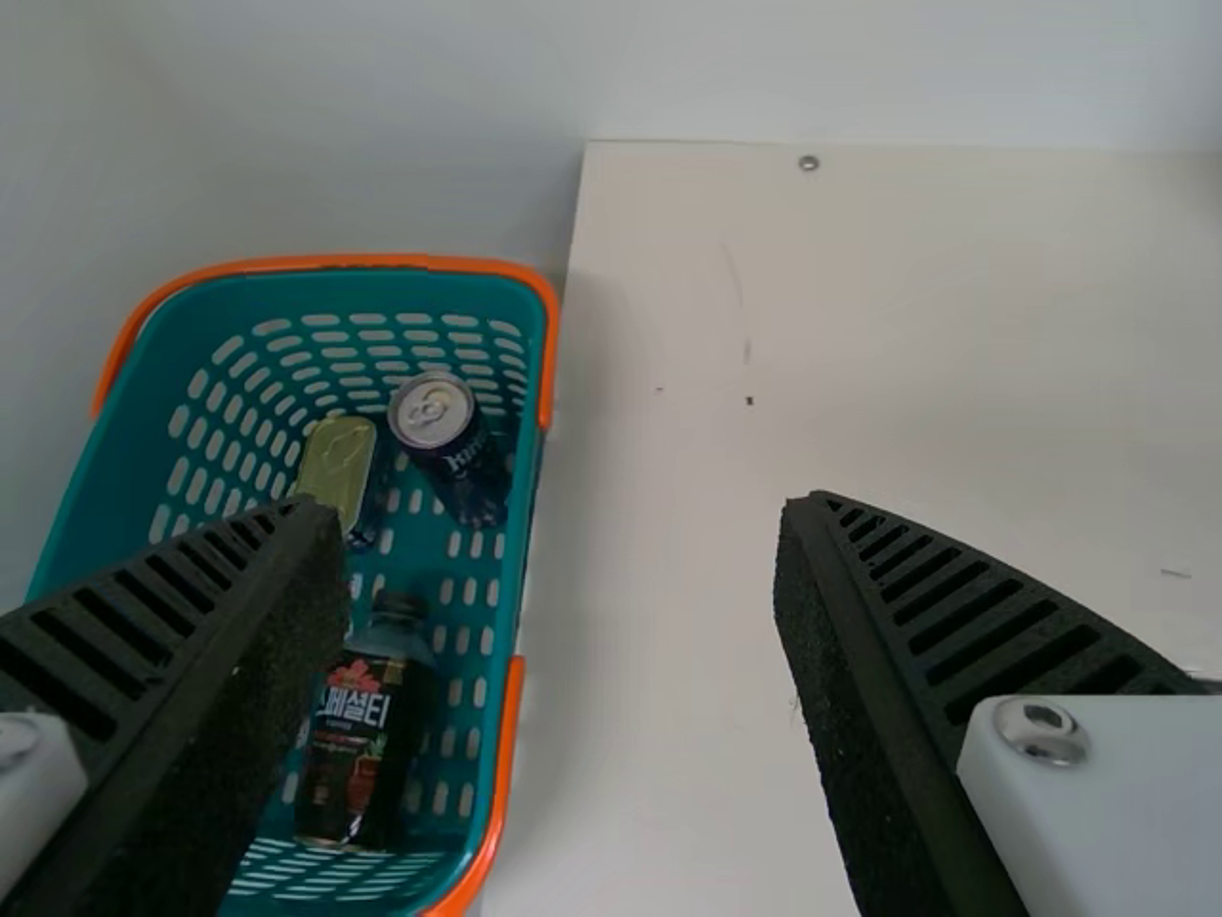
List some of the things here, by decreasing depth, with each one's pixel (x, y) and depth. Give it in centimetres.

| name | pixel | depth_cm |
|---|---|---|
| dark blue can | [346, 463] | 57.6 |
| teal plastic basket | [210, 394] | 50.8 |
| dark plastic bottle | [377, 705] | 47.8 |
| dark blue can | [436, 417] | 47.0 |

